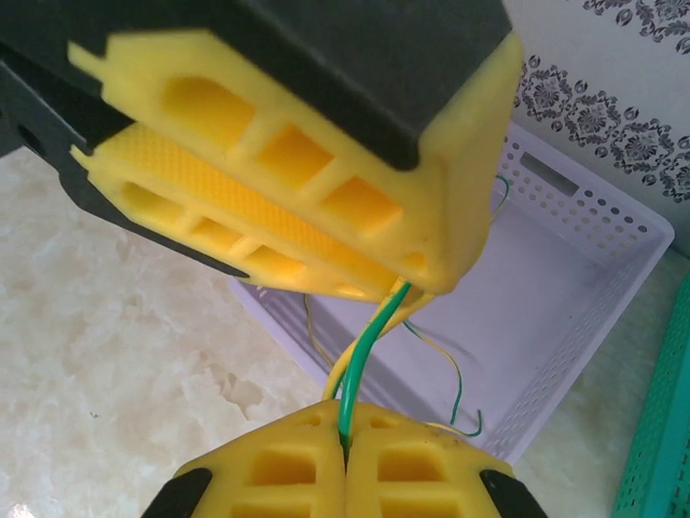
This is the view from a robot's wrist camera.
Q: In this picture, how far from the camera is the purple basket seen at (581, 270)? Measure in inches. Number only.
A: 18.0
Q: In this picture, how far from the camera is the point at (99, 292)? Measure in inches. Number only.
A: 16.8
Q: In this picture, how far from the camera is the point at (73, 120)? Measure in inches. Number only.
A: 2.4
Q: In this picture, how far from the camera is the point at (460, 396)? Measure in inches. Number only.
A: 15.2
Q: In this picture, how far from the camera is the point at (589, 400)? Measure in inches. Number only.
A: 15.4
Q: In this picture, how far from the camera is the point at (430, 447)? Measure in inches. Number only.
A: 2.8
